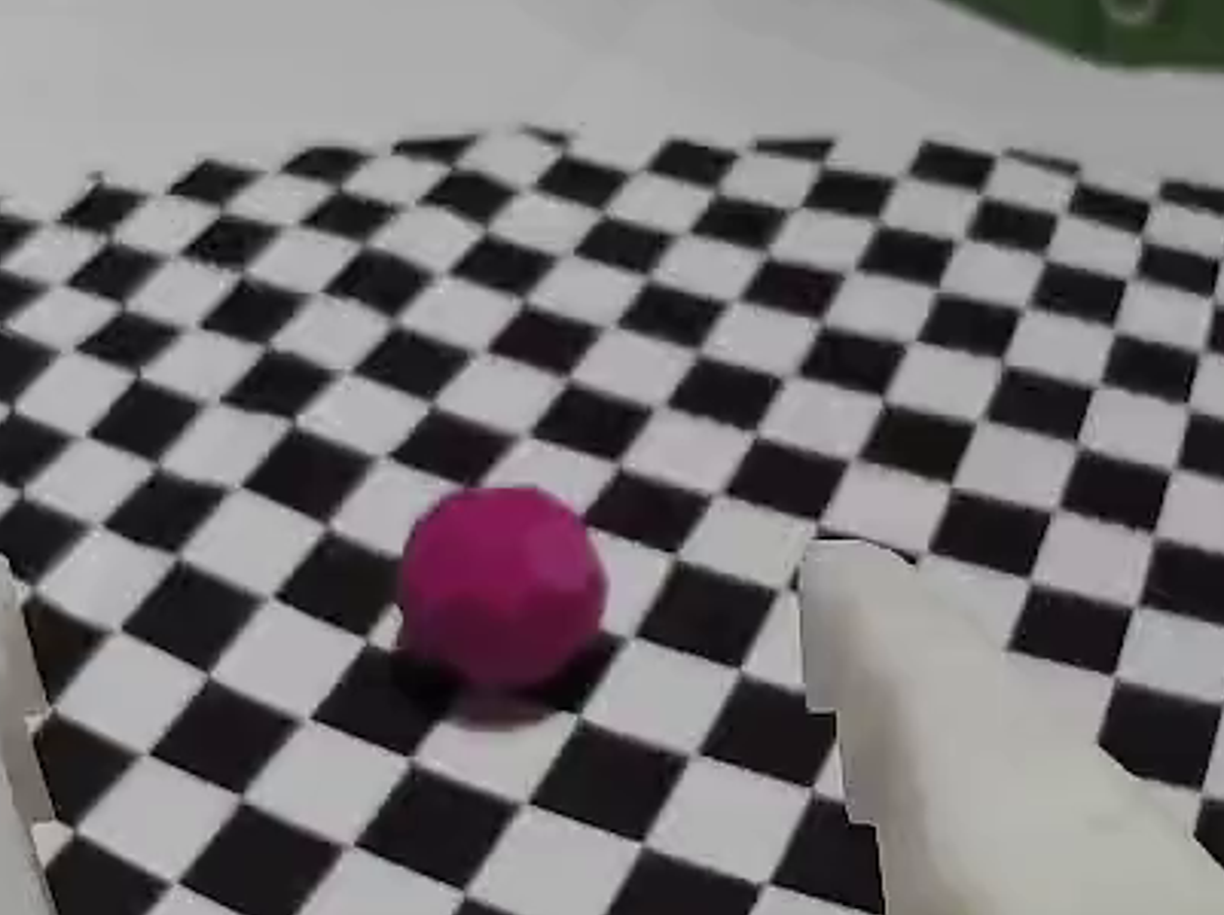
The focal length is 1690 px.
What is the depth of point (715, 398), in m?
0.332
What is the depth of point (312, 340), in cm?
34.2
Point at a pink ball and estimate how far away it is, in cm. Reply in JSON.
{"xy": [499, 562], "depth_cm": 25.2}
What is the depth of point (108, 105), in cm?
42.7
